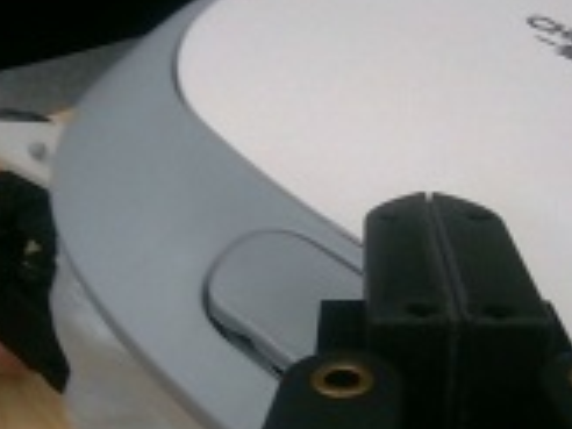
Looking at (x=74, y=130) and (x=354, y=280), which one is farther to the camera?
(x=74, y=130)

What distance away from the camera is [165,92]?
0.16 metres

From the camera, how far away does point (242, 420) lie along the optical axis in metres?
0.11

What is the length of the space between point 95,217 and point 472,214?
0.07m

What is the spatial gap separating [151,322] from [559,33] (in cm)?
11.7

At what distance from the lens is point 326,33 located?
175 mm

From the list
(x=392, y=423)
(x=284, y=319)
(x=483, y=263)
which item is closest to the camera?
(x=392, y=423)

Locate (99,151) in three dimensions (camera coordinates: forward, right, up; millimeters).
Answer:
(151, -36, 12)

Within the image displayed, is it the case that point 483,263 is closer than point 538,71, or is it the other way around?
point 483,263

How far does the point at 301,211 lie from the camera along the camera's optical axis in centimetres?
13.2

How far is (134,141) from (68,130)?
2.1 cm

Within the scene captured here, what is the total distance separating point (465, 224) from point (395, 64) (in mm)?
79

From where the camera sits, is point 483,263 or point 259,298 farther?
point 259,298

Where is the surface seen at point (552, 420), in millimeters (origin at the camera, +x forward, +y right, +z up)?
(67, 24, -19)

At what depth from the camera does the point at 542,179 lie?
0.454 ft

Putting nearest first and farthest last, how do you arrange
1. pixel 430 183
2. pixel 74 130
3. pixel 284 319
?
pixel 284 319 → pixel 430 183 → pixel 74 130

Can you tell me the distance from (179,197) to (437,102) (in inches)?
2.25

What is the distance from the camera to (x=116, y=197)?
5.56 inches

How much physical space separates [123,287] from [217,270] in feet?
0.05

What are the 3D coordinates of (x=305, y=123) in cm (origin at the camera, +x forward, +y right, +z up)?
(15.1, 0.4, 1.8)

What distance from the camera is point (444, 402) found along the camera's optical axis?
0.08 metres

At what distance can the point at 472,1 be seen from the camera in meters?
0.19

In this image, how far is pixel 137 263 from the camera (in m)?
0.13
